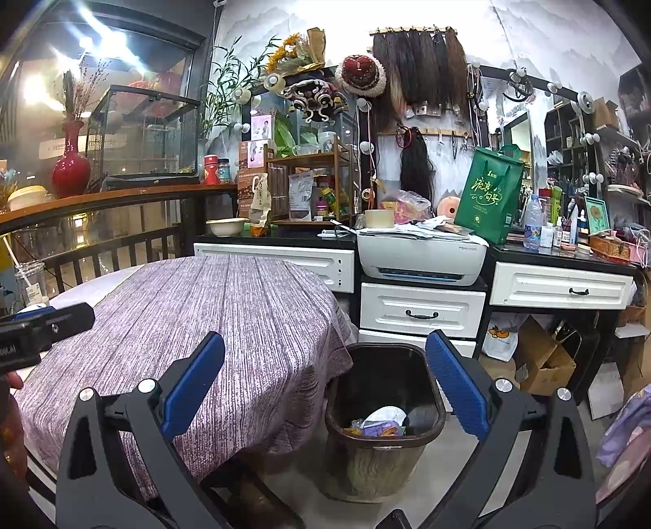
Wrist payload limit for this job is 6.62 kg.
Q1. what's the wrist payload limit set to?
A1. The wrist payload limit is 6.62 kg.

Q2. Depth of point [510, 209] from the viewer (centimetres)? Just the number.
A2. 66.3

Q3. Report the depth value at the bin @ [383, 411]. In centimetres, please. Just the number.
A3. 57.2

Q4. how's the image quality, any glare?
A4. Mostly sharp, bright glare at upper left

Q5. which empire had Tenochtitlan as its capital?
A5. The Aztec Empire

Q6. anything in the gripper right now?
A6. No, nothing held

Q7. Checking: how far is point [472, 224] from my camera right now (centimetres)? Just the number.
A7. 75.5

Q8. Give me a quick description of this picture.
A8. A cluttered room with a cloth-covered round table, an open trash bin, a printer on white drawers and hair bundles hanging on the wall, with black and blue gripper arms in the foreground.

